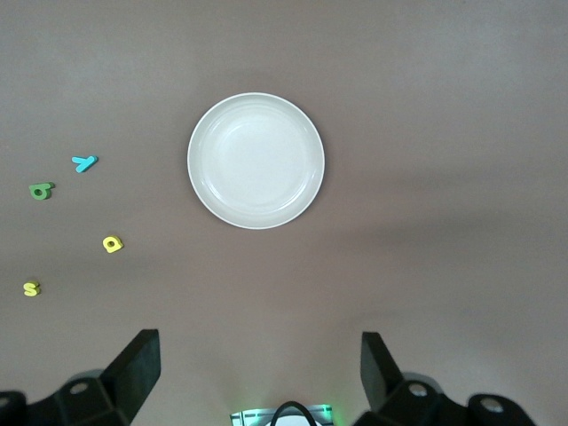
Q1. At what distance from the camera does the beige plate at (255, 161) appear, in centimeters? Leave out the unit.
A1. 51.7

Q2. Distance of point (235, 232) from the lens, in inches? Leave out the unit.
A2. 21.8

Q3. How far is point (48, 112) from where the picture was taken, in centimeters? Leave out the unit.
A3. 49.2

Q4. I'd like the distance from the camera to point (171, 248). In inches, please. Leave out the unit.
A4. 22.0

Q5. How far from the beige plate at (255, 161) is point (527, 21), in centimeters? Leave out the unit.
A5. 43.0

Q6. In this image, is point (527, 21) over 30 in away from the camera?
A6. No.

